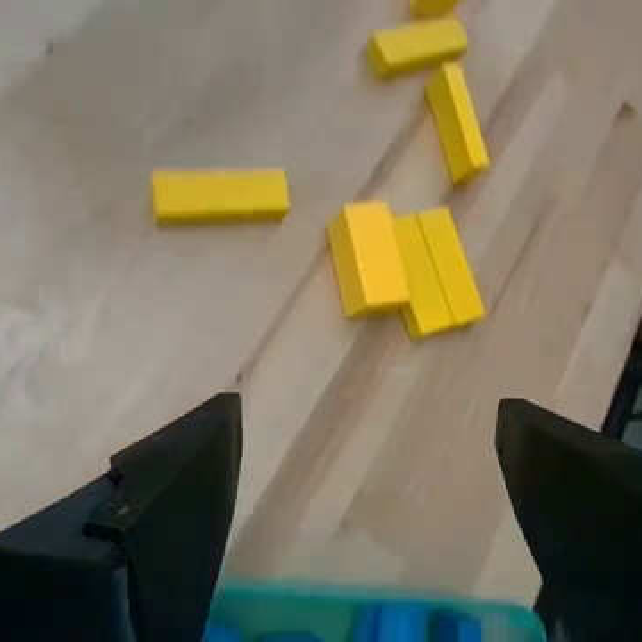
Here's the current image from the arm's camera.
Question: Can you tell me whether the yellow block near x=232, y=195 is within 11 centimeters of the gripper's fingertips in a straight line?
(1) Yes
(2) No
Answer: 2

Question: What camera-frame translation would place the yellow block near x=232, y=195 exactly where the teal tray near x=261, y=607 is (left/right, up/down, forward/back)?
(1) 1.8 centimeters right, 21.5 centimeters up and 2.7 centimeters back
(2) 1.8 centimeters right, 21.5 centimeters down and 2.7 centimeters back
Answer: 2

